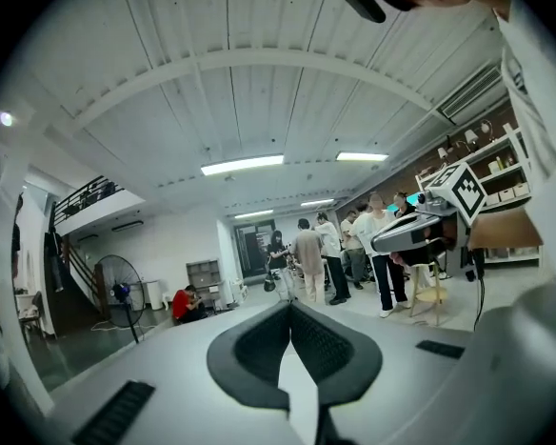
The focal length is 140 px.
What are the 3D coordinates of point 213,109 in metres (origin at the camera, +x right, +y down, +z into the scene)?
(-0.780, -1.353, 1.403)

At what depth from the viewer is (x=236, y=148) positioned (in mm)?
2187

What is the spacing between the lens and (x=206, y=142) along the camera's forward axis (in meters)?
1.884

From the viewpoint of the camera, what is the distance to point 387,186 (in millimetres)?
3719

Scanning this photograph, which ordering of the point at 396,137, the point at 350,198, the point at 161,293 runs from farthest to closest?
the point at 350,198 > the point at 161,293 > the point at 396,137

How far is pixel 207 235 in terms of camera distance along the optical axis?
12.010ft

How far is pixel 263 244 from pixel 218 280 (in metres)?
2.193

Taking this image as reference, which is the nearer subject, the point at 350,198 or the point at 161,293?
the point at 161,293

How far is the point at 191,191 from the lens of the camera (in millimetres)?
3126

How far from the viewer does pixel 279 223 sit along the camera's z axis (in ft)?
16.906

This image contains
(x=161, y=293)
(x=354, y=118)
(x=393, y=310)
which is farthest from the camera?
(x=161, y=293)

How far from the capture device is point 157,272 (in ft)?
10.386

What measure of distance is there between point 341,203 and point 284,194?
2.349 metres

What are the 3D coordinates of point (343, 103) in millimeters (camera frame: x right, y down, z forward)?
(869, -1658, 1546)

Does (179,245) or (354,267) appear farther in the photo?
(179,245)

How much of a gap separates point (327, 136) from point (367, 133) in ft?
2.699

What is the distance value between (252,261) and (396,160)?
224.87 inches

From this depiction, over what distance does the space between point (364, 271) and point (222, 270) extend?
351.9 centimetres

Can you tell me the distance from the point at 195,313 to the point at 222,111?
134.59 inches

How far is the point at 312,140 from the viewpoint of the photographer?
2.304m

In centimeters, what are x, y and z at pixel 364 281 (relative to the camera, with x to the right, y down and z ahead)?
(201.6, 138.9, 288.9)

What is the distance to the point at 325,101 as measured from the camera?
1.527m

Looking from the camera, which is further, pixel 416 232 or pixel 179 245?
pixel 179 245
